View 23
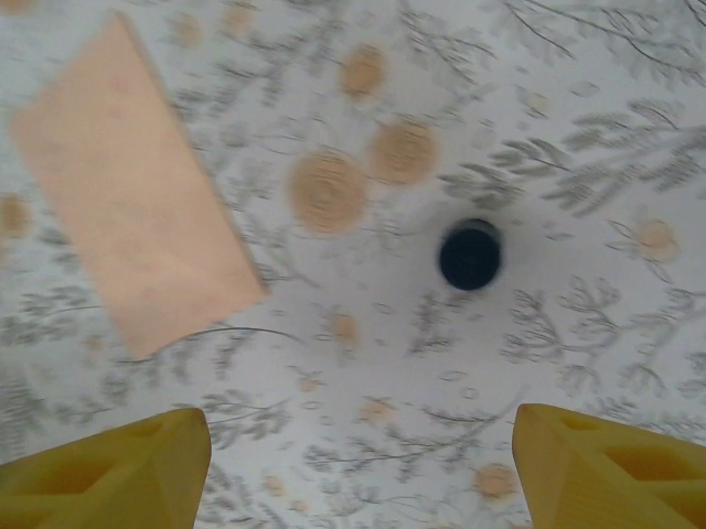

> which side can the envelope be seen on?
left
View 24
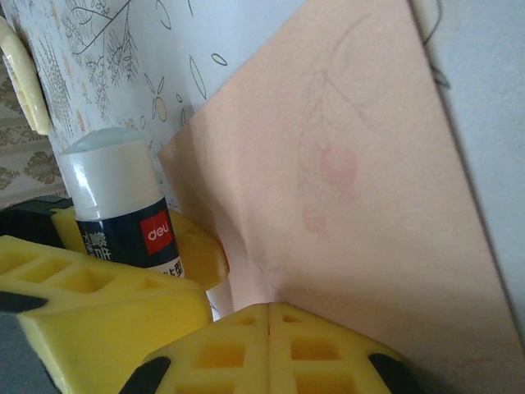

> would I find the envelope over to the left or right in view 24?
right
